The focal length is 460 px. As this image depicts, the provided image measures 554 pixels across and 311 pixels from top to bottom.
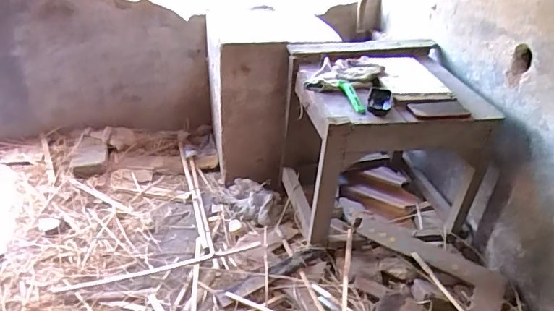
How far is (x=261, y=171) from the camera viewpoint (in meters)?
1.553

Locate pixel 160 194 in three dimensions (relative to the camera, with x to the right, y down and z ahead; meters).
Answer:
(-0.359, 0.121, 1.404)

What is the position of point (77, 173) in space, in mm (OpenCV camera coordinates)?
(-654, 58, 1501)

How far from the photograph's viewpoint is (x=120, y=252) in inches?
46.40

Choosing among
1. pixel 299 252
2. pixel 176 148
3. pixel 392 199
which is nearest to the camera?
pixel 299 252

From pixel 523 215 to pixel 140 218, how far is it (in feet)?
3.287

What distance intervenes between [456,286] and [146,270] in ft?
2.508

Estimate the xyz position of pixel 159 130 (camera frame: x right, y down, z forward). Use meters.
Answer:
(-0.500, -0.106, 1.946)

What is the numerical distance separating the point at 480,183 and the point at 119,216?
99.3 cm

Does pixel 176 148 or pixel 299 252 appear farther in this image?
pixel 176 148

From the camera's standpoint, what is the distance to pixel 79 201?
138.5 centimetres

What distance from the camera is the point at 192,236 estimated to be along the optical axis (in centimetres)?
123.7

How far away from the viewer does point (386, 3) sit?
1609 mm

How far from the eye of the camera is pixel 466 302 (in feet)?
3.562

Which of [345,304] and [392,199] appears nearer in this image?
[345,304]

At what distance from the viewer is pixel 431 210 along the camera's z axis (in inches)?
53.87

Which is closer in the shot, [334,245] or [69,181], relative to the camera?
[334,245]

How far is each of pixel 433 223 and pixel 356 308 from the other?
14.95 inches

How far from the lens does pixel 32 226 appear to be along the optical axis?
51.05 inches

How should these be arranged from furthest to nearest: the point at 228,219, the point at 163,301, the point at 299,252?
1. the point at 228,219
2. the point at 299,252
3. the point at 163,301

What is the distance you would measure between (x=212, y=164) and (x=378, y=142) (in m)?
0.680

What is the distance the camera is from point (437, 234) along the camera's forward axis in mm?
1269

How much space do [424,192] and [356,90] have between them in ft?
1.675
